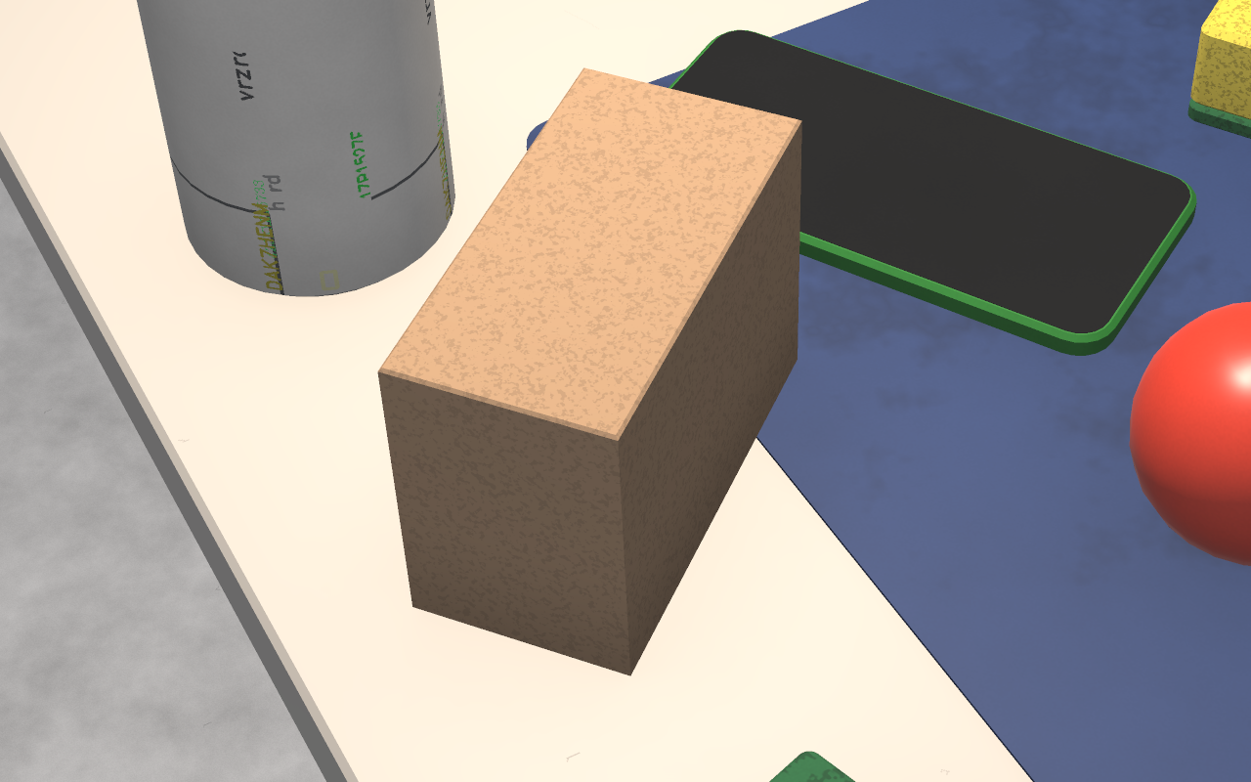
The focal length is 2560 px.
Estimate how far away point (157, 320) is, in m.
0.719
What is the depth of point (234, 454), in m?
0.682
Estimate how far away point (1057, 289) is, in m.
0.702
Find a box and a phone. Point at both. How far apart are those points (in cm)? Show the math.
Box: pixel (597, 367), depth ≈ 57.8 cm
Phone: pixel (958, 196), depth ≈ 72.9 cm
Offset in the image plane ≈ 11.3 cm
Depth offset = 72.9 - 57.8 = 15.1 cm
Distance = sqrt(offset in the image plane^2 + depth offset^2) = sqrt(11.3^2 + 15.1^2) = 18.9 cm
